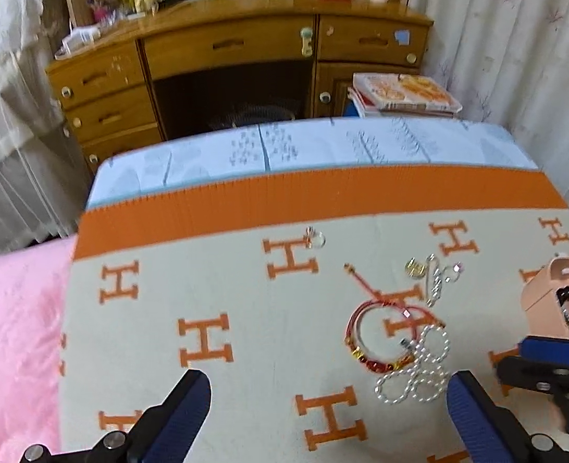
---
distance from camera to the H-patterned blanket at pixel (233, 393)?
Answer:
22.3 cm
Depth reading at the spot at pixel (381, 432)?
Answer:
19.7 cm
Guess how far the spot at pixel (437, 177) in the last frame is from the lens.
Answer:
36.7 cm
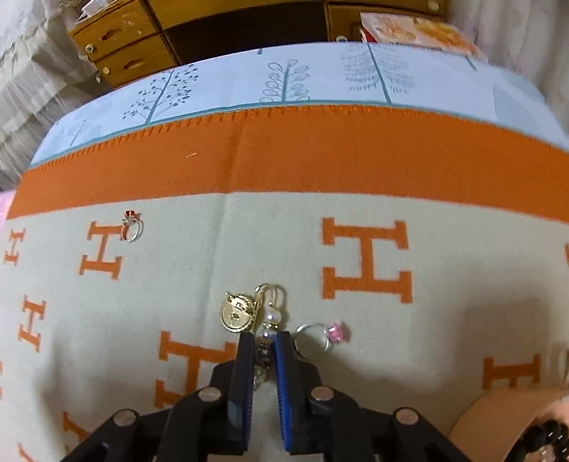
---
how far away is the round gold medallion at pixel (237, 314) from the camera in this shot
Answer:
13.3 cm
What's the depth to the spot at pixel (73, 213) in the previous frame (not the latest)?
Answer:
107.2 cm
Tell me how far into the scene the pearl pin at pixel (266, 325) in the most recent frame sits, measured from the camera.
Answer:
12.8 cm
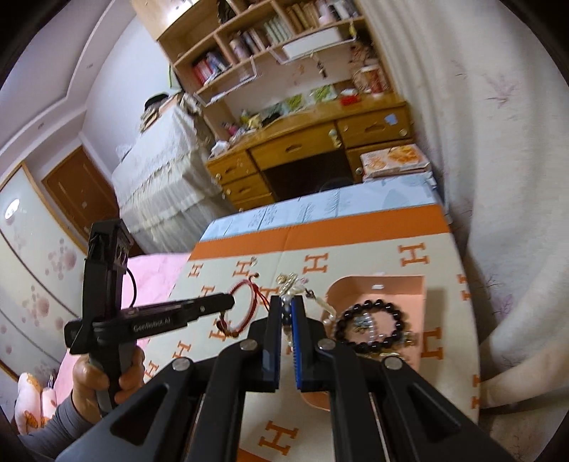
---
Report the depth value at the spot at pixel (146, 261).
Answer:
112.1 cm
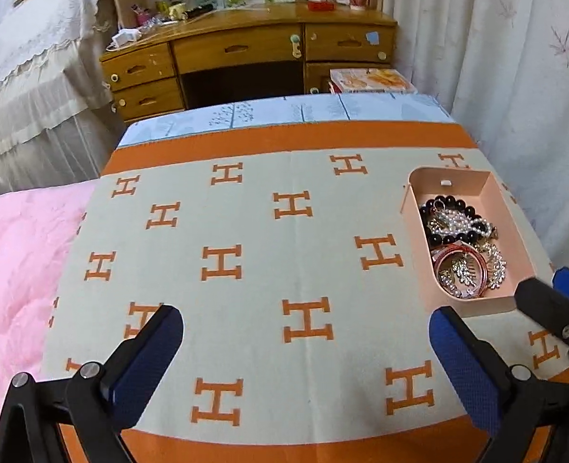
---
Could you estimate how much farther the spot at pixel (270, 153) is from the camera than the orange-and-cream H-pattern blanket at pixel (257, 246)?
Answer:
10.3 cm
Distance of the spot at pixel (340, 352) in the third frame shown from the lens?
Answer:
7.5 cm
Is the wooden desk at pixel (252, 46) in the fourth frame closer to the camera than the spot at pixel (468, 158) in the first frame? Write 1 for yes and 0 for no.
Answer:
0
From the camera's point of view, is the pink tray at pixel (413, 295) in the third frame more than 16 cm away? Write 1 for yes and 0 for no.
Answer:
1
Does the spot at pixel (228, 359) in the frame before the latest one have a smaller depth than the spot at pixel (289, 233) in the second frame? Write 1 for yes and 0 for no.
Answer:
1
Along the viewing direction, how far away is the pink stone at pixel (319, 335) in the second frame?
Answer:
12.3 cm
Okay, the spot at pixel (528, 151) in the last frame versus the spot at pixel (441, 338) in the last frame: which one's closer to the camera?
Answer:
the spot at pixel (441, 338) in the last frame
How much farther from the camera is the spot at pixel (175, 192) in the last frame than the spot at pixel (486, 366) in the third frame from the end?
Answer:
29.8 cm
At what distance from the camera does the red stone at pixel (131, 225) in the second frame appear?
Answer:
17.1 cm
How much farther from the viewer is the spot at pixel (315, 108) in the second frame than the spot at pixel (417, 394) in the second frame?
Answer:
8.6 cm
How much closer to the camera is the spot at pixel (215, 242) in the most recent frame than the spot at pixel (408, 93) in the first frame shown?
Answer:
38.0 cm
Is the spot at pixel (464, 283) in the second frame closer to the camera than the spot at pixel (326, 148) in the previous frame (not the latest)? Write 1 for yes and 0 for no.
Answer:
1
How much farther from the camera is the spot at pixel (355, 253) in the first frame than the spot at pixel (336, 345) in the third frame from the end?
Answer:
17.9 cm
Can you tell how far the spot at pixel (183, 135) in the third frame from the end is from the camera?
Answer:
20.1 cm
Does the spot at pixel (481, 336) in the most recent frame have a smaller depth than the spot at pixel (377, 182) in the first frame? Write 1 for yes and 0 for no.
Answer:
1
